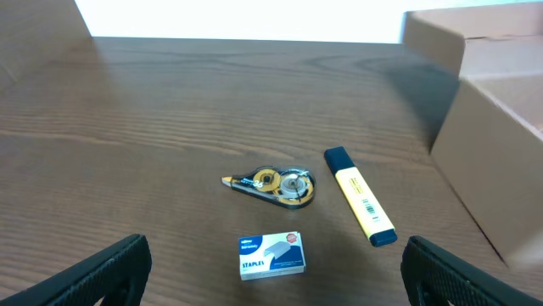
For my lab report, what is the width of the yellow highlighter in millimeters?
24 millimetres
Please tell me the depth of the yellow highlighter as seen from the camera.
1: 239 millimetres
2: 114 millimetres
1
